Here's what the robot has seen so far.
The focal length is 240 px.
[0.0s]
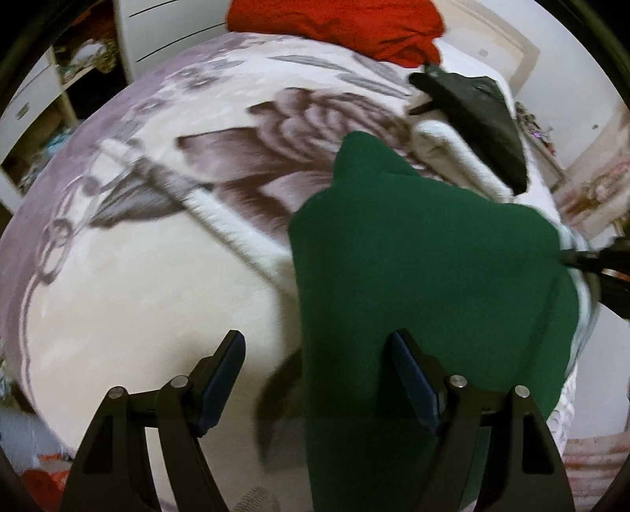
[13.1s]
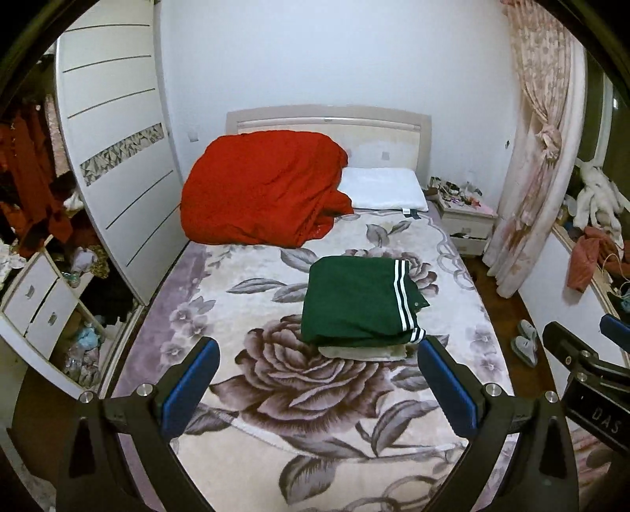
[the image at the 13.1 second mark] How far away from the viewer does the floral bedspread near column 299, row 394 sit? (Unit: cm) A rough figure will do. About 58 cm
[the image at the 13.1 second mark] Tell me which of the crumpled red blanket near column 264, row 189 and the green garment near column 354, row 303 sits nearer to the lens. The green garment
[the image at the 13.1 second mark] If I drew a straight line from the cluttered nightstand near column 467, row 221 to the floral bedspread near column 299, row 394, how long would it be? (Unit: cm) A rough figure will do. About 142 cm
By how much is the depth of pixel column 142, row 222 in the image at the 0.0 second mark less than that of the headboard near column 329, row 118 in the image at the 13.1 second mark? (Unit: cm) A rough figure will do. 103 cm
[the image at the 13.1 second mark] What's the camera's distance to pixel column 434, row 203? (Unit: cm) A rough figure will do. About 137 cm
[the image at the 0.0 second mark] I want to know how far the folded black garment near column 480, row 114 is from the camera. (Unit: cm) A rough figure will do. About 23 cm
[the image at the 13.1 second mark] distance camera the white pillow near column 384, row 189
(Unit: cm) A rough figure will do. About 126 cm
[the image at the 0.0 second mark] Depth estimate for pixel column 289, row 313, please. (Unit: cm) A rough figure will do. About 21 cm
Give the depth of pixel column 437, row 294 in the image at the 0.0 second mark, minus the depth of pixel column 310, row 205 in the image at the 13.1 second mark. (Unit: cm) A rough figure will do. -94 cm
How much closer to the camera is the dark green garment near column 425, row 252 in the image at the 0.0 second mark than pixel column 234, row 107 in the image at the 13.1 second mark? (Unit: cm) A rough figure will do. 111 cm
